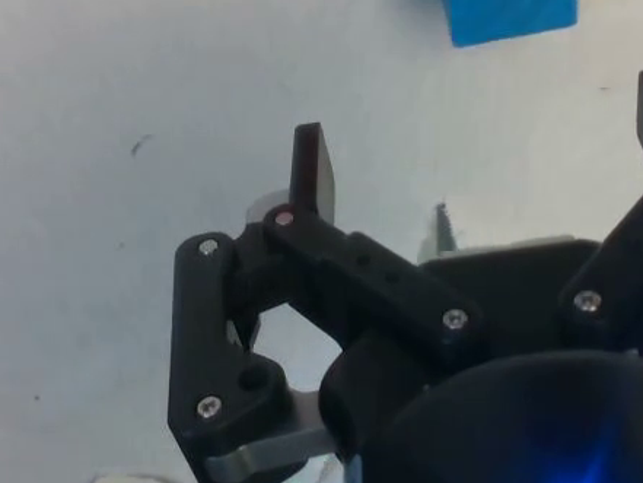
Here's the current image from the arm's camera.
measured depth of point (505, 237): 18.8 inches.
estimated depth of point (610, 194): 18.0 inches.
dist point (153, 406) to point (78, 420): 2.1 inches.
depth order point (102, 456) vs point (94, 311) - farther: Point (102, 456).
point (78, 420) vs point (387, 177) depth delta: 5.4 inches.
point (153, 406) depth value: 22.8 inches.
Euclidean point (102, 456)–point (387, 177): 11.9 inches.
